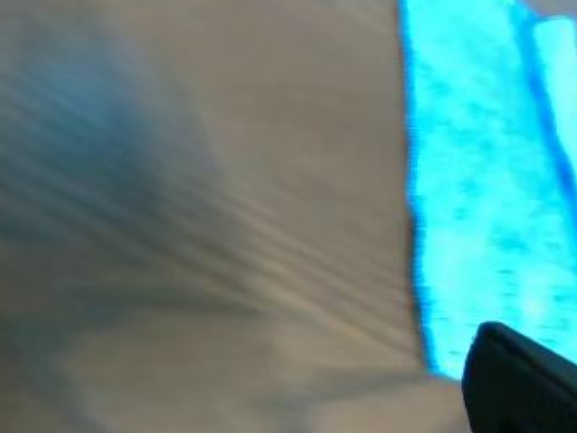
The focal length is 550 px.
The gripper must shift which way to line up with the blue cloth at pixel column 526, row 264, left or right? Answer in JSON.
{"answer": "right"}
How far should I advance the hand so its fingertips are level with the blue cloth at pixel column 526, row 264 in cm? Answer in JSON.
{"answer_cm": 21.5}
